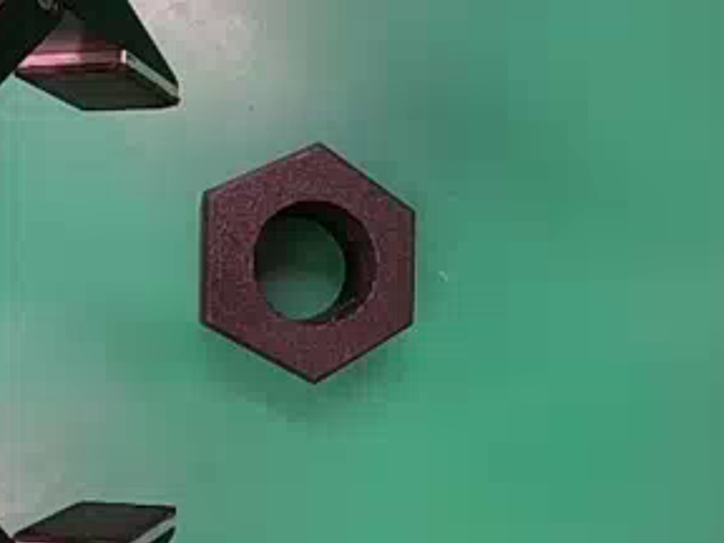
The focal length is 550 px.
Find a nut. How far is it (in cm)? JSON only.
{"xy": [310, 187], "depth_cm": 21.9}
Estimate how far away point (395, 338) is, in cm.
28.9
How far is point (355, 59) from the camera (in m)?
0.278
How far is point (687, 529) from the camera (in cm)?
38.5
